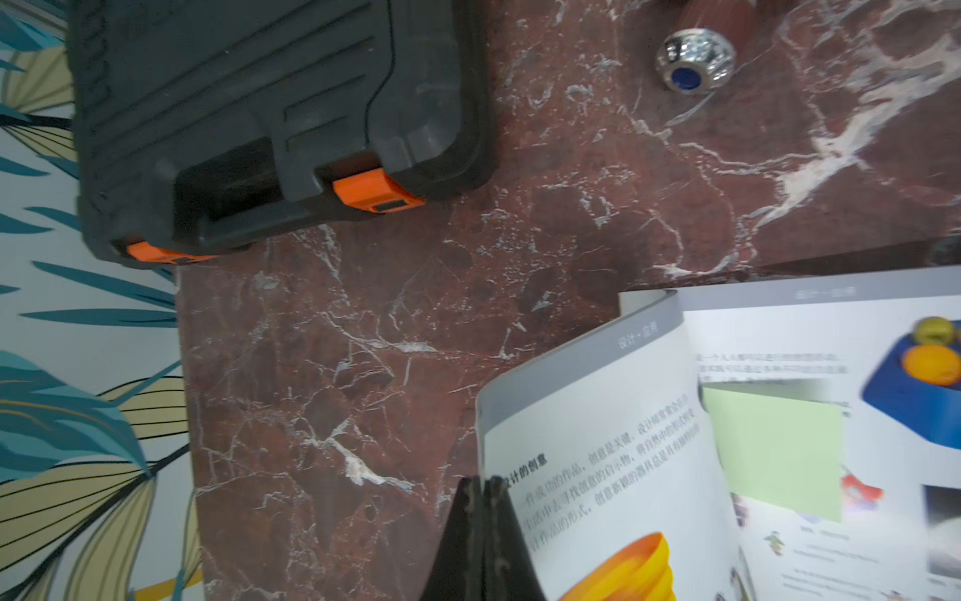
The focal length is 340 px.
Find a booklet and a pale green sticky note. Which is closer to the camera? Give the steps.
Booklet: at (598, 436), depth ≈ 12.1 cm
Pale green sticky note: at (779, 436), depth ≈ 17.4 cm
Compare the depths: 12.1 < 17.4
Answer: booklet
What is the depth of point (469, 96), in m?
0.17
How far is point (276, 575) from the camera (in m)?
0.32
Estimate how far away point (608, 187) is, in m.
0.21
